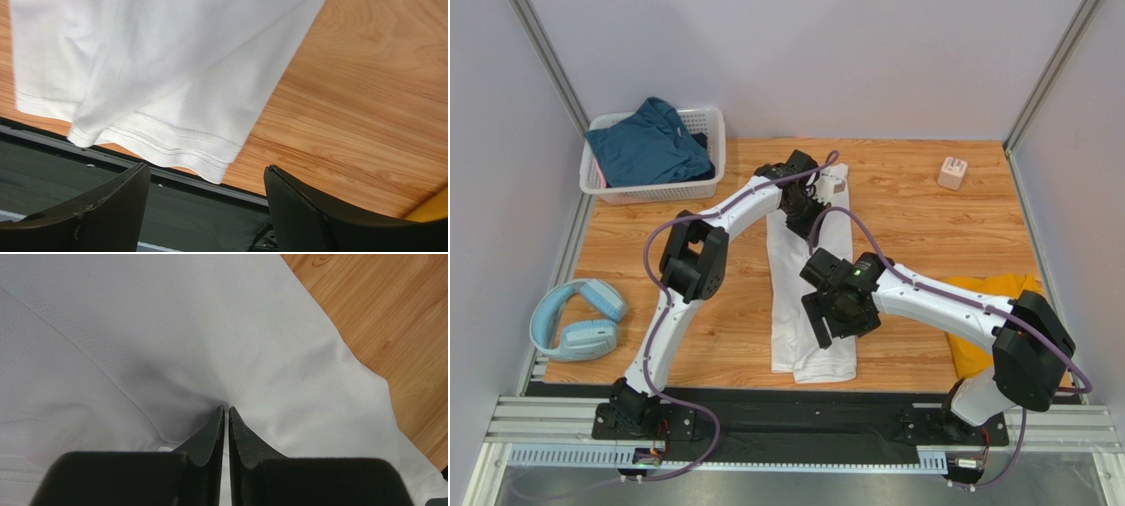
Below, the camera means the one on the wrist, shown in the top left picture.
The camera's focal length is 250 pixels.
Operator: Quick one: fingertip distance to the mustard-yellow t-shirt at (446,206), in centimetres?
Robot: around 24.8 centimeters
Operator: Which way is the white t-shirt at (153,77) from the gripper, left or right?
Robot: left
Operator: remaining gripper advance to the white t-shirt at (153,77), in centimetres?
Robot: around 7.2 centimeters
